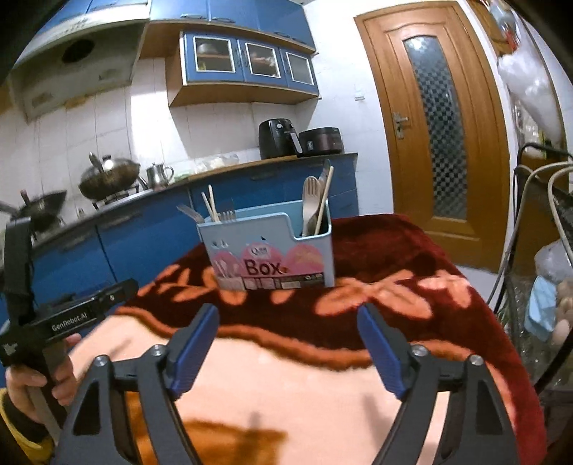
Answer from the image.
- Okay, the box near (272, 250) versus pixel (427, 172): which one's closer to the camera?
- The box near (272, 250).
- Pixel (426, 204) closer than pixel (298, 116)? Reply YES or NO.
- YES.
- Not the pixel distance, the real one: how far is pixel (209, 140) from pixel (280, 193)? (Unit: metres) A rough figure will do.
- 0.7 m.
- Estimate how far the box near (272, 250) lies from pixel (345, 410) in the physical scene. (Unit: metres) A rough figure will do.
- 0.2 m.
- Not the pixel distance, the real one: how far is pixel (426, 204) from pixel (427, 172)? (Unit: metres) A rough figure will do.
- 0.2 m.
- Distance of pixel (280, 193) from the lens? (Unit: metres) A rough figure will do.
- 1.1 m.
- Pixel (431, 224) — depth? (Unit: metres) A rough figure will do.
- 1.3 m.
